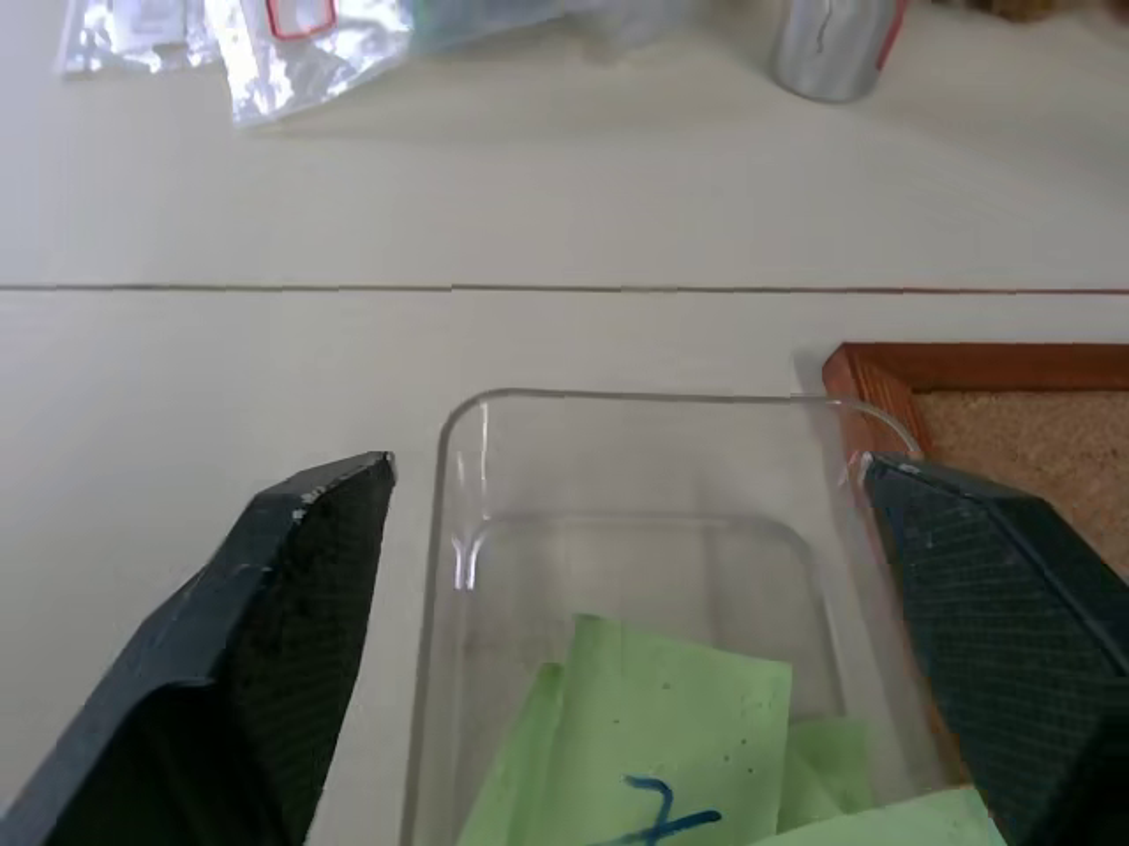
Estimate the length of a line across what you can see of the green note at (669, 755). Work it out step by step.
Real size: about 4.8 cm
Edge pixels: (558, 729), (781, 782)
Apparent size = sqrt((781 - 558)^2 + (782 - 729)^2) = 229 px
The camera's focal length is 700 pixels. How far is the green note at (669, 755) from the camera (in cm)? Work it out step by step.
Depth = focal length * real size / apparent size = 700 * 4.8 / 229 = 14.7 cm
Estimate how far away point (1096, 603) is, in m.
0.06
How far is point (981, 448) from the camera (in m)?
0.20
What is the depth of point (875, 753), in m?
0.15
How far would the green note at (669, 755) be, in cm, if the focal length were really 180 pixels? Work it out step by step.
Depth = focal length * real size / apparent size = 180 * 4.8 / 229 = 3.8 cm
